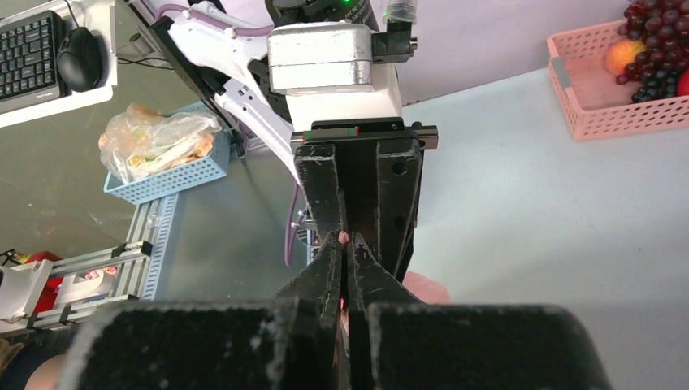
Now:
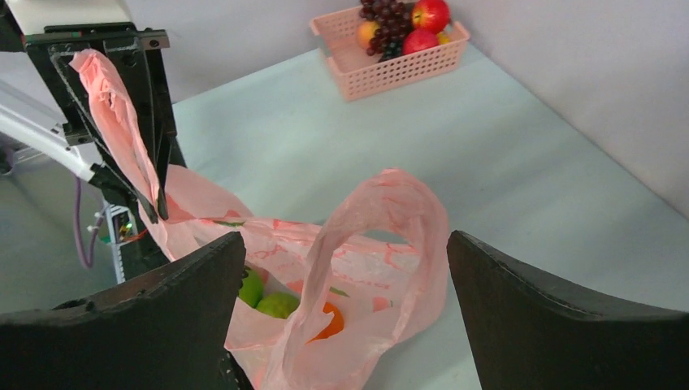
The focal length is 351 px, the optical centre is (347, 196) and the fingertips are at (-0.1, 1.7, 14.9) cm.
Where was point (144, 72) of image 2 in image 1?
[412, 182]
